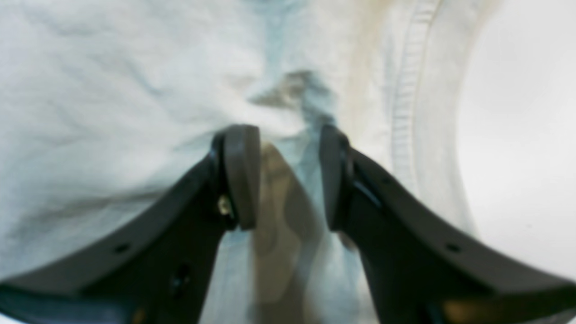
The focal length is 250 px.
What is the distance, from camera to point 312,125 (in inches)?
4.28

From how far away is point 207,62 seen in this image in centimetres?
10.8

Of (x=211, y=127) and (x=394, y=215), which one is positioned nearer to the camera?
(x=394, y=215)

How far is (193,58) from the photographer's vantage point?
10.8 cm

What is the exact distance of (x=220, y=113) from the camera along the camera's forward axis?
10.7cm

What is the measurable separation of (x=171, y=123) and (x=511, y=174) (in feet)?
0.53

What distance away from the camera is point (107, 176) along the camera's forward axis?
10.4cm

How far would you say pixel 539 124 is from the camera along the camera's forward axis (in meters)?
0.12

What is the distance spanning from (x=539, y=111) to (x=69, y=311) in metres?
0.19

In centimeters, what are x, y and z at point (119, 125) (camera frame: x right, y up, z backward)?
(-7.2, 1.6, -10.6)

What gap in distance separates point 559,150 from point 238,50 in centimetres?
16.2

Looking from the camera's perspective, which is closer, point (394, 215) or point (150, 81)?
point (394, 215)

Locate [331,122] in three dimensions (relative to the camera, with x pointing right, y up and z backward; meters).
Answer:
(0.019, 0.017, -0.107)

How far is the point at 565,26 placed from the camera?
4.67 inches

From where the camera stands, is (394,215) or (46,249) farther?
(46,249)

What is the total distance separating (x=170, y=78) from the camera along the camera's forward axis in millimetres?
108

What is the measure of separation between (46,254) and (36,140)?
5.0cm

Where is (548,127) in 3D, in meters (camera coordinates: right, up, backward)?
(0.129, 0.017, -0.120)

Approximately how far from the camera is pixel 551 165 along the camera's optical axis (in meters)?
0.12

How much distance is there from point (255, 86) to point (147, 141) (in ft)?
0.17

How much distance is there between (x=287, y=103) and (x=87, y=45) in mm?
89
